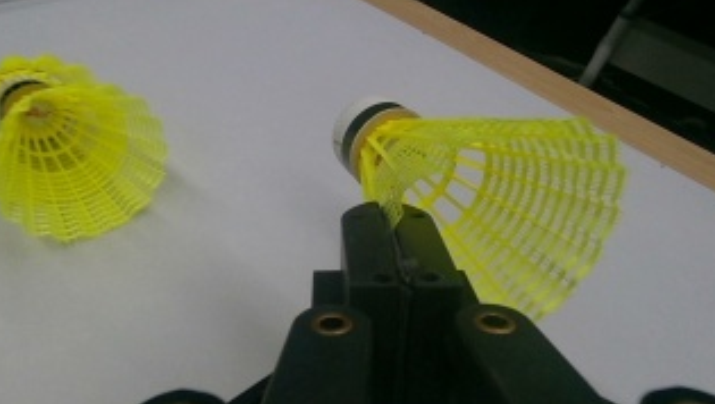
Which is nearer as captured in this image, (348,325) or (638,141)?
(348,325)

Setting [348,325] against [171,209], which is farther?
[171,209]

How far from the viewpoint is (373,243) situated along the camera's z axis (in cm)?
8.9

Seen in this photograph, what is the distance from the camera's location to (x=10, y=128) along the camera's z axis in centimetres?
17.3

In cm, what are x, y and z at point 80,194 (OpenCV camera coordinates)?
(-11.9, -0.3, 20.7)

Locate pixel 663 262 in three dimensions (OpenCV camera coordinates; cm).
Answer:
(16.4, 3.2, 26.9)

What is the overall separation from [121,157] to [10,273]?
64 millimetres

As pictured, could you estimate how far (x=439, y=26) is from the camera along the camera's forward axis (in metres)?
0.452

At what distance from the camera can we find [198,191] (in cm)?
23.0

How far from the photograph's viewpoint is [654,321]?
23.7 cm

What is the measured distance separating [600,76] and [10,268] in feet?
5.633

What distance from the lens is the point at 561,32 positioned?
161.4 cm

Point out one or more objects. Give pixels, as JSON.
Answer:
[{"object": "held shuttlecock", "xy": [495, 205]}]

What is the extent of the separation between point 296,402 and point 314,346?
0.011m

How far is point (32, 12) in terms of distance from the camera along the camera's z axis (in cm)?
30.5

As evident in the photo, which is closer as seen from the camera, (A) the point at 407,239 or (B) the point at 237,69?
(A) the point at 407,239

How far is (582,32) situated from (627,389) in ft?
5.254

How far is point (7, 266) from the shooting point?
18.1cm
